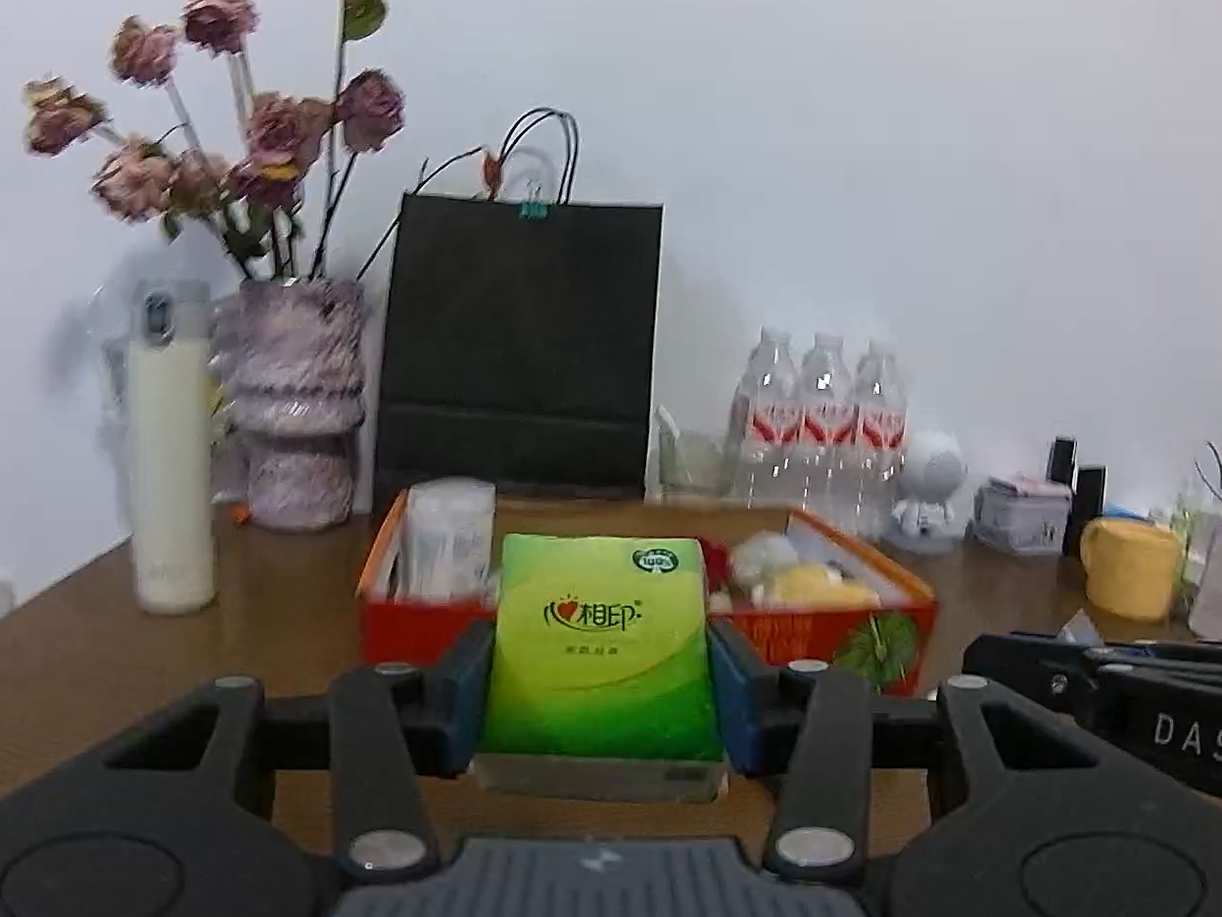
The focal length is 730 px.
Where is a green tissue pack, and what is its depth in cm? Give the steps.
Location: (603, 643)
Edge pixels: (495, 642), (707, 652)
Apparent size = √((707 − 495)² + (652 − 642)²) = 212 px
Actual size ≈ 4.0 cm
Depth = focal length × actual size ÷ apparent size = 730 × 4.0 ÷ 212 = 13.8 cm
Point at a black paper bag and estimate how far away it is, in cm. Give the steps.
Location: (520, 349)
Edge pixels: (382, 354), (652, 367)
Apparent size = √((652 − 382)² + (367 − 354)²) = 270 px
Actual size ≈ 24.6 cm
Depth = focal length × actual size ÷ apparent size = 730 × 24.6 ÷ 270 = 66.5 cm
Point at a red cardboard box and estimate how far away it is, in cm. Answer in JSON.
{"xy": [804, 633], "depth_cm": 37.8}
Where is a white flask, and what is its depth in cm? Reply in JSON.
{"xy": [169, 457], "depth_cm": 42.7}
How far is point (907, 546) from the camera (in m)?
0.768
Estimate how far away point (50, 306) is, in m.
0.693
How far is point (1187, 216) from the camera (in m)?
0.776
